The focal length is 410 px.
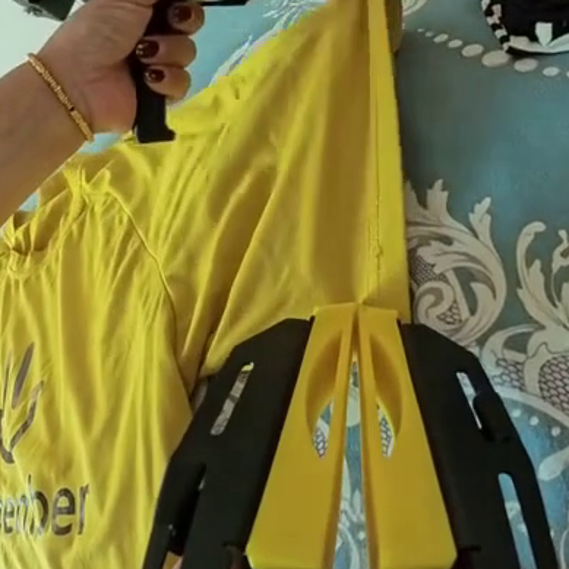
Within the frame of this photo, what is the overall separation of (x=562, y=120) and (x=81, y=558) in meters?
0.489

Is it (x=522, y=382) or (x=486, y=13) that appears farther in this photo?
(x=486, y=13)

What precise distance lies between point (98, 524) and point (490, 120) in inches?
16.70

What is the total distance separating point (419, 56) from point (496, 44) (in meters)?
0.068

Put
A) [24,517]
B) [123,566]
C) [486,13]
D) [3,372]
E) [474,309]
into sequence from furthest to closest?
[3,372]
[24,517]
[486,13]
[123,566]
[474,309]

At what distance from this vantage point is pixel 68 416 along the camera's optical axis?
0.366 meters

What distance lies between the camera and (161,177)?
442 millimetres

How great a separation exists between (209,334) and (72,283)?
292 millimetres

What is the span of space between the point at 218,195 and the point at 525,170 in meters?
0.244

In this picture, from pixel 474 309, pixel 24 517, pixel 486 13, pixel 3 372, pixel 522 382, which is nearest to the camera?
pixel 522 382

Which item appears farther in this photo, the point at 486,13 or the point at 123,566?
the point at 486,13

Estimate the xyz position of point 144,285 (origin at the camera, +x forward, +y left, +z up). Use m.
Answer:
(0.362, 0.127, 0.000)

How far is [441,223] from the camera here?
0.233 m

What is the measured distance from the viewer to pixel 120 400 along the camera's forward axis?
32.5cm

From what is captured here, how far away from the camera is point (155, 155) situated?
0.475 metres

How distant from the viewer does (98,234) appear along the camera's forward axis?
48.2cm

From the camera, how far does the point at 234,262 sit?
29.9 centimetres

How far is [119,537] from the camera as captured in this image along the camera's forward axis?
26.4 cm

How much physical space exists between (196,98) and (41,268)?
33.7cm

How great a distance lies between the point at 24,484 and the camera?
1.211 ft

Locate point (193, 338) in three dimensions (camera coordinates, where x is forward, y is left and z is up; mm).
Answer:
(278, 63, -36)

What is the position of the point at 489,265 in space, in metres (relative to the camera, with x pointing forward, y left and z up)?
(0.204, -0.110, 0.012)

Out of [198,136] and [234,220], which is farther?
[198,136]
